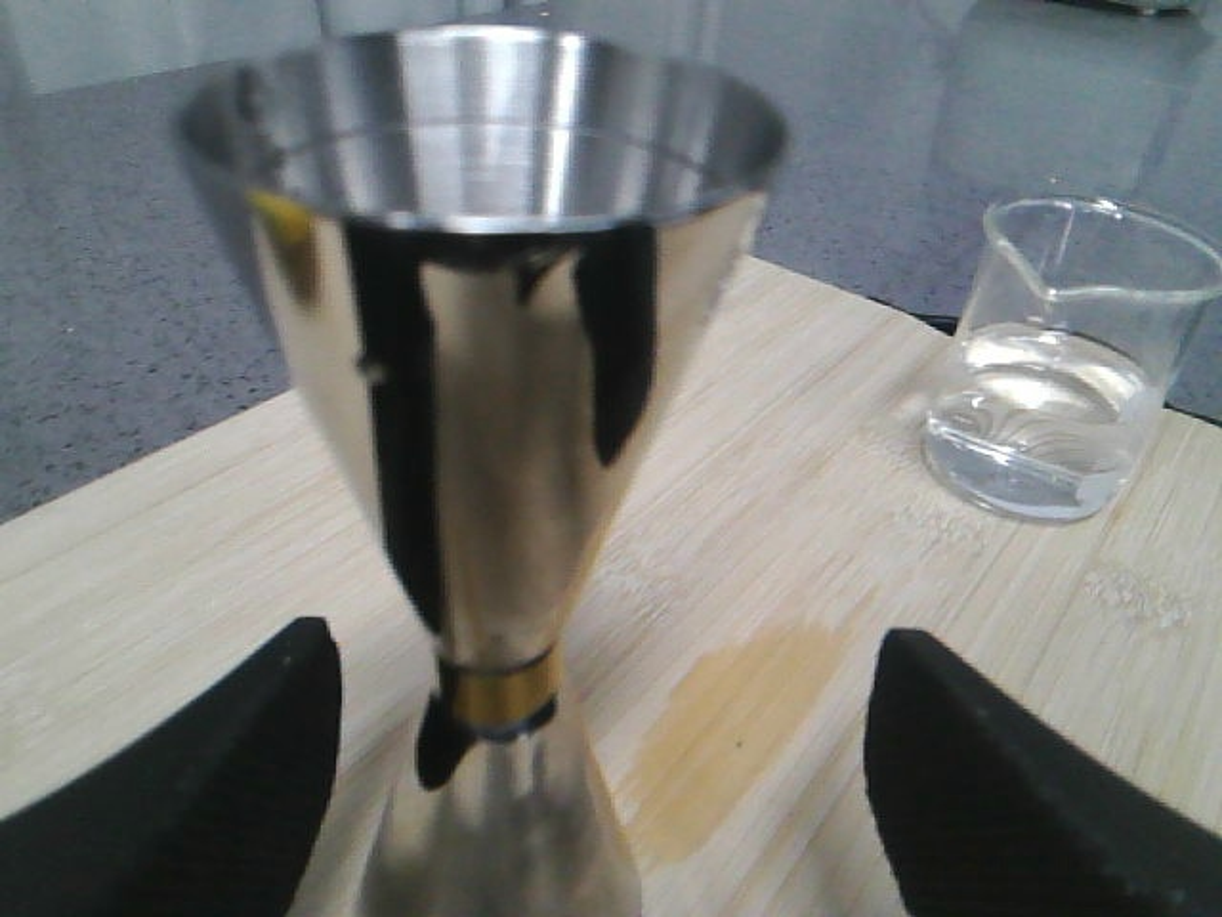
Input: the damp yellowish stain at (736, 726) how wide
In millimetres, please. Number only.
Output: 21
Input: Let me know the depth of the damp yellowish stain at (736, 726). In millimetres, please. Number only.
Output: 165
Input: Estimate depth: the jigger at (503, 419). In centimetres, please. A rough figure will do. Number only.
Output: 7
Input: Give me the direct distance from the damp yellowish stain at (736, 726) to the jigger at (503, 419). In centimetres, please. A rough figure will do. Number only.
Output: 11
